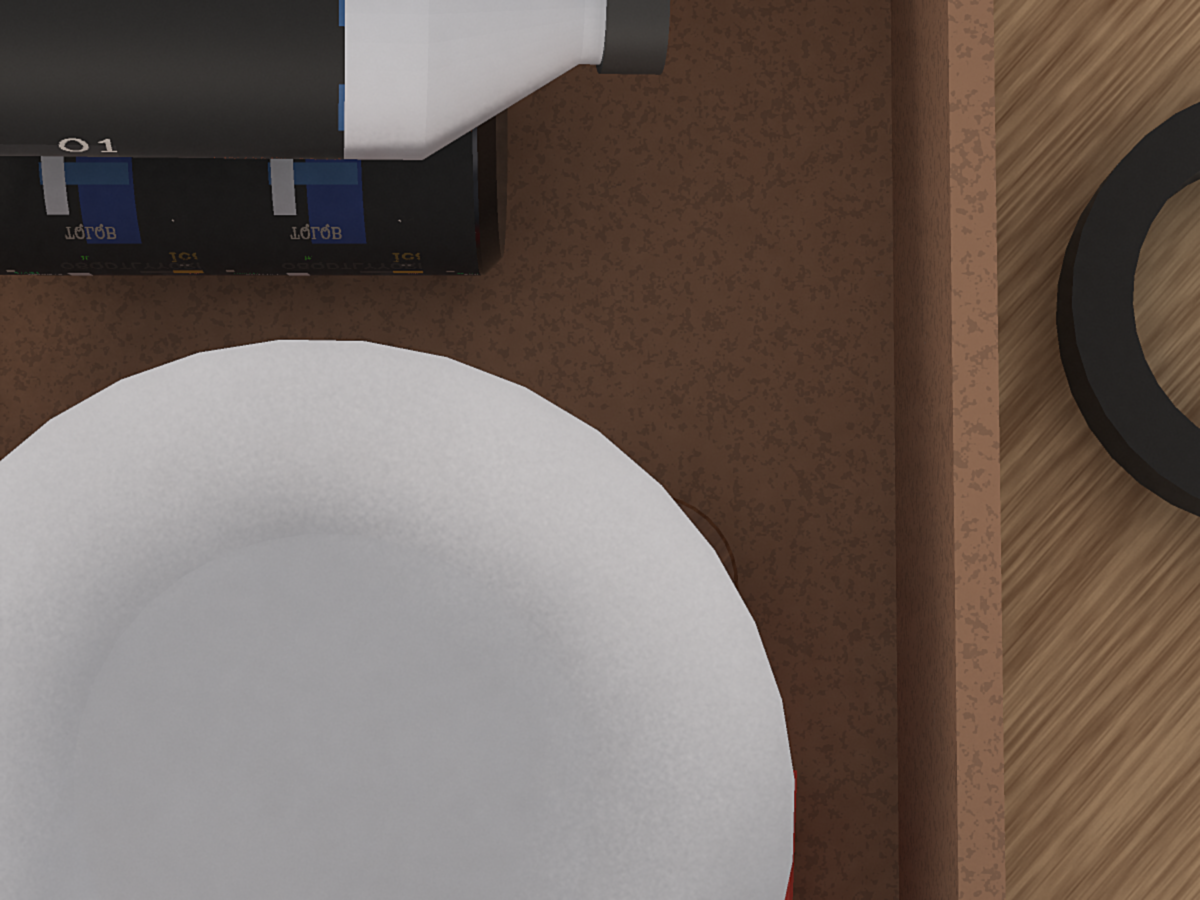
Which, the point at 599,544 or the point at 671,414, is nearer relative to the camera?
the point at 599,544

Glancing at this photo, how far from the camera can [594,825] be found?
56.2 centimetres

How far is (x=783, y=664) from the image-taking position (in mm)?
651

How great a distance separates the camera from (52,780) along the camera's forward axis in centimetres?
56.5

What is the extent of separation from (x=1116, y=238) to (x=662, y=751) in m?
0.178

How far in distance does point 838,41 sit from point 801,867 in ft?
0.658

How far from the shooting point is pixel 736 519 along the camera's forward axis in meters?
0.655

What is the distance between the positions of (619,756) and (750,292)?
0.487ft

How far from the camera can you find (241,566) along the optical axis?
0.558 m

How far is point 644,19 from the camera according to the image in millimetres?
560

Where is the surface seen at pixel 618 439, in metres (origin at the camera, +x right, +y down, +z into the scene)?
(0.004, -0.003, 0.657)

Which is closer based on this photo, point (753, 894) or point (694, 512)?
point (753, 894)

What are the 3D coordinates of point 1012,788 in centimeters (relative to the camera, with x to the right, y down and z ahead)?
(9.9, 8.1, 65.0)

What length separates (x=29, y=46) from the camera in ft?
1.746

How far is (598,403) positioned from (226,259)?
9.8 cm

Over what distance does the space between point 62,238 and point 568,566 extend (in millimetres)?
150

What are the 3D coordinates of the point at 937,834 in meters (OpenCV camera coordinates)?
(0.070, 0.080, 0.565)

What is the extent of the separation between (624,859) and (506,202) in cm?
17.5

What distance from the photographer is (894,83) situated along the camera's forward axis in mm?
659

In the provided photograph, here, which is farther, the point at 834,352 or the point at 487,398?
the point at 834,352

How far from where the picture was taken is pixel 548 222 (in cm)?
66.3
